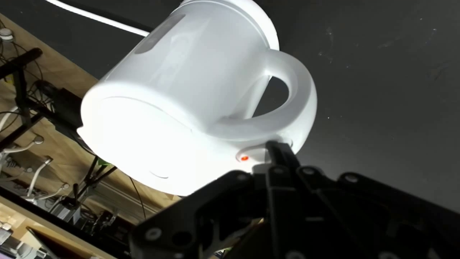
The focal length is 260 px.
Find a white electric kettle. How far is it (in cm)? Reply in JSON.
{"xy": [170, 127], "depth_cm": 16.9}
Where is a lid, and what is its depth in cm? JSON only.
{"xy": [266, 28], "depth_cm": 25.8}
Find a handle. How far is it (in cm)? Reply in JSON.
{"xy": [293, 116], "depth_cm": 17.0}
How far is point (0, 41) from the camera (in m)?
1.62
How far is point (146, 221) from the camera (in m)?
0.09
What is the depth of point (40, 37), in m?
0.42
